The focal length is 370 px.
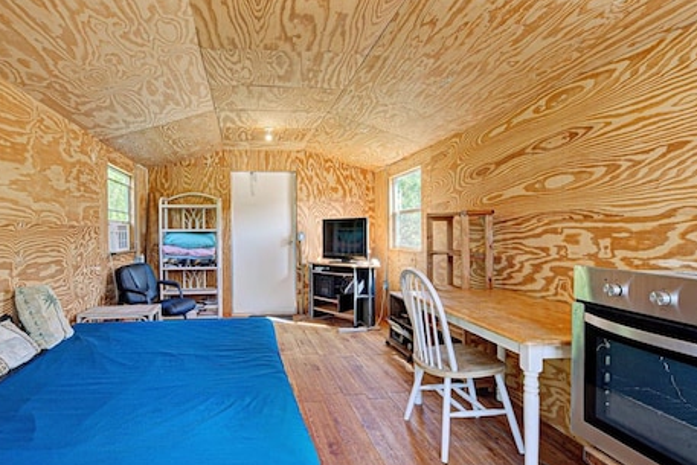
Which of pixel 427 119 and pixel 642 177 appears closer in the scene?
pixel 642 177

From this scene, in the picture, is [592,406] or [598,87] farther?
[598,87]

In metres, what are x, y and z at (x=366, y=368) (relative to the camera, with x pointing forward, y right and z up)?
(3.40, 0.12, -1.21)

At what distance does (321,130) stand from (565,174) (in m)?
2.61

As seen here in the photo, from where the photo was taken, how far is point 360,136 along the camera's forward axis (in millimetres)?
4296

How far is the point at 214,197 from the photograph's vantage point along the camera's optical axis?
498cm

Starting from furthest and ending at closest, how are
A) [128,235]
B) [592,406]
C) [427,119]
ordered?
[128,235], [427,119], [592,406]

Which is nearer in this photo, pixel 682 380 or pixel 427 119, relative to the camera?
pixel 682 380

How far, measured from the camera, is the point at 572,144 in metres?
2.39

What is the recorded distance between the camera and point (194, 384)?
161 cm

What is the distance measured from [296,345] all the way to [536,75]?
3163 millimetres

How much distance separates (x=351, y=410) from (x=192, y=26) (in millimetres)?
2626

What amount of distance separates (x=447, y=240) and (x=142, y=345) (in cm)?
278

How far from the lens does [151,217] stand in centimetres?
486

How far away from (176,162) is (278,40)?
11.2 ft

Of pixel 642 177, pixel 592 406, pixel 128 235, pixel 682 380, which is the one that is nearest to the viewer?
pixel 682 380

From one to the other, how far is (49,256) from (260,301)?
127 inches

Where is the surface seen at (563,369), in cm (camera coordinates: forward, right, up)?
(238, 120, -79)

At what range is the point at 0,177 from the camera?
1.82 m

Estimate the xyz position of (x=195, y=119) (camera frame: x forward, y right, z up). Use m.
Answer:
(3.47, -1.55, 1.13)

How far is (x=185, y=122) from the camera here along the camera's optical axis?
11.4 ft

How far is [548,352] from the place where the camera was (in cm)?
178

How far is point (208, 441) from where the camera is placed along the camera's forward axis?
1.20 metres
